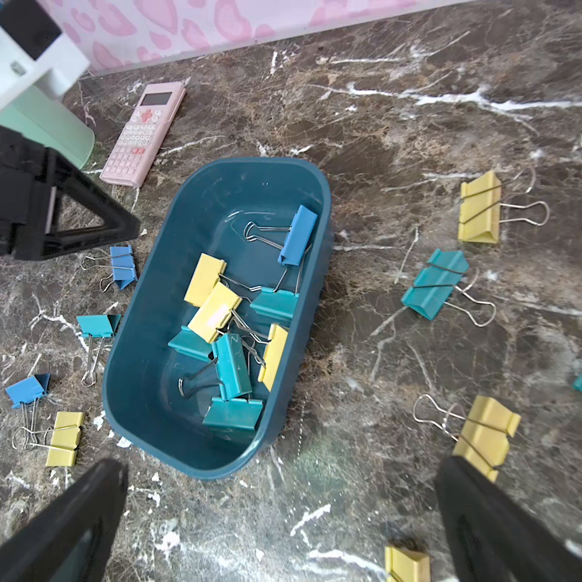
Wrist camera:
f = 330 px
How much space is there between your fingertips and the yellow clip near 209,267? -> 265 mm
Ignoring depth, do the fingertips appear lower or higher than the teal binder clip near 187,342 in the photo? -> lower
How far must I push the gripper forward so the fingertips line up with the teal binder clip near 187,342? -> 205 mm
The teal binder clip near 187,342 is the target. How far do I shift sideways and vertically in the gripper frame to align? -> 89 mm left, 98 mm down
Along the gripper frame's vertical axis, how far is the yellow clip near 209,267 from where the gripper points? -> 43 mm down
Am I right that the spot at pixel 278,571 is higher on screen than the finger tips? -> no
